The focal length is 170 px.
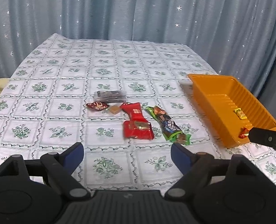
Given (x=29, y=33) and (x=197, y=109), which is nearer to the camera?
(x=197, y=109)

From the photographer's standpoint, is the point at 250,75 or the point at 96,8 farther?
the point at 250,75

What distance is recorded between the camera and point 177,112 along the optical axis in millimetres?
449

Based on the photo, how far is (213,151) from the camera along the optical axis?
1.176 ft

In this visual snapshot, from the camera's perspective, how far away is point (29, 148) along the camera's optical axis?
0.29 m

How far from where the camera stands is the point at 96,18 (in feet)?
2.62

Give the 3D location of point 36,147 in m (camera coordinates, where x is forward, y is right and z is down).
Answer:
(0.299, -0.209, 0.078)

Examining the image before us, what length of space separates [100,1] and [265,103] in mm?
1459

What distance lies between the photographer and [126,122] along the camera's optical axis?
373 millimetres

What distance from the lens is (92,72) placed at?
537mm

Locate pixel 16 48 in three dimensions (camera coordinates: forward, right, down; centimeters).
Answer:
(73.2, -70.1, -36.3)

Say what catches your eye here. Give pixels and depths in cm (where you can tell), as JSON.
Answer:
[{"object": "tan caramel", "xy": [114, 109], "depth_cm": 41.1}, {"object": "yellow-green candy", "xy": [240, 114], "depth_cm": 46.1}, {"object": "small red-brown candy", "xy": [97, 106], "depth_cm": 40.1}, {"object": "green bar", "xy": [166, 125], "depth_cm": 38.7}, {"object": "blue starred curtain", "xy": [109, 2], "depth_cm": 73.4}, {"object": "dark clear packet", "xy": [110, 95]}]

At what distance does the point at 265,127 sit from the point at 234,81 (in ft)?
0.68

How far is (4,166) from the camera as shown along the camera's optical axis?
0.226 feet

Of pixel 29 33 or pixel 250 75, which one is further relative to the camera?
pixel 250 75

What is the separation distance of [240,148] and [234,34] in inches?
34.59

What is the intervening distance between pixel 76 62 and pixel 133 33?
0.42 metres

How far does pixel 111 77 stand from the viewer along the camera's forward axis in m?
0.53
